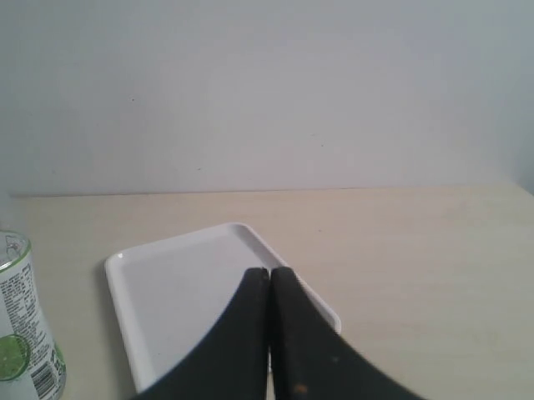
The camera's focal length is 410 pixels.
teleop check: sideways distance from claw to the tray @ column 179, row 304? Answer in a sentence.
The left-right offset of the tray @ column 179, row 304 with respect to the end effector is 9.0 cm to the left.
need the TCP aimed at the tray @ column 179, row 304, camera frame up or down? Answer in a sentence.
In the camera picture, the jaws need to travel toward the tray @ column 179, row 304 by going down.
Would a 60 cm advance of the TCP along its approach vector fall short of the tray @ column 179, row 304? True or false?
false
